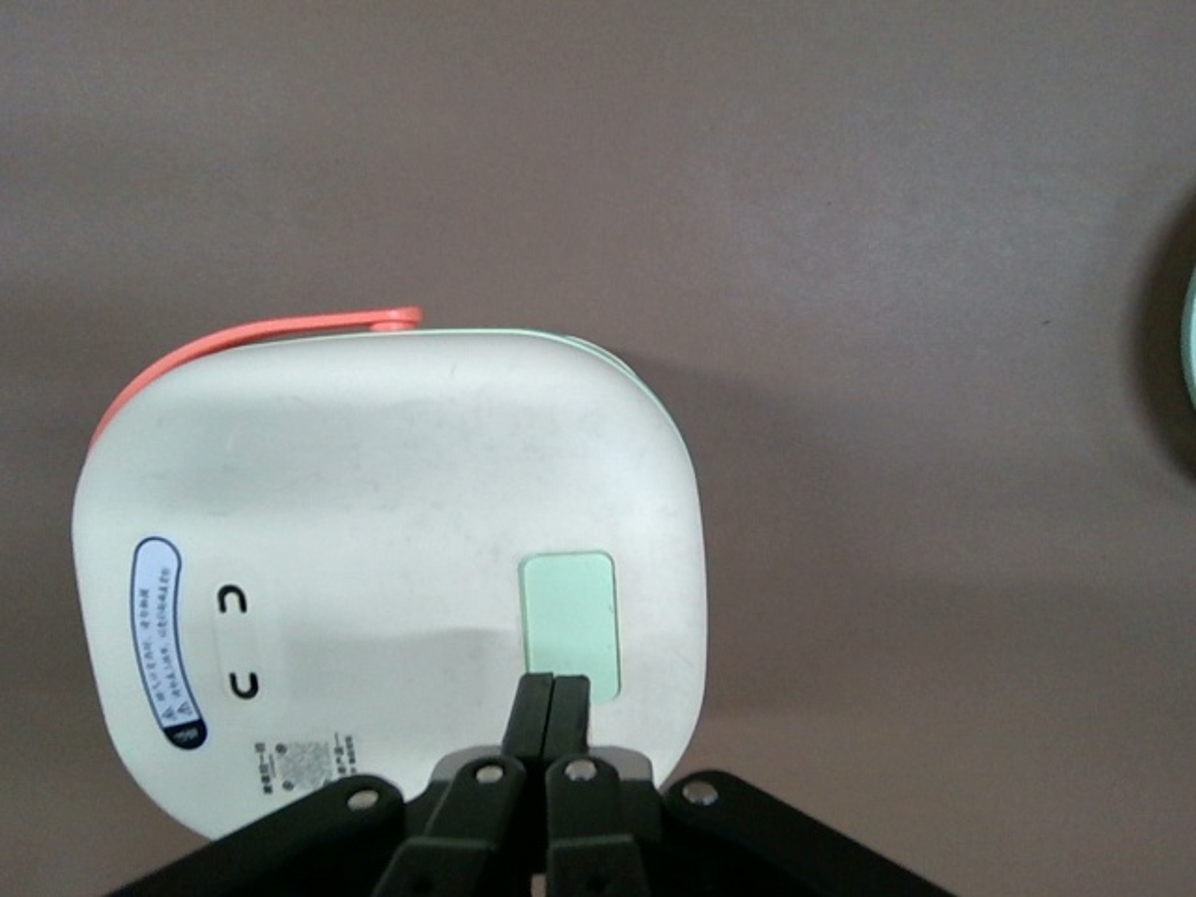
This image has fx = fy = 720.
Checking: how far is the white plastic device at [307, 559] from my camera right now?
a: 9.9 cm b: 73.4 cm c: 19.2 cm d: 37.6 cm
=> c
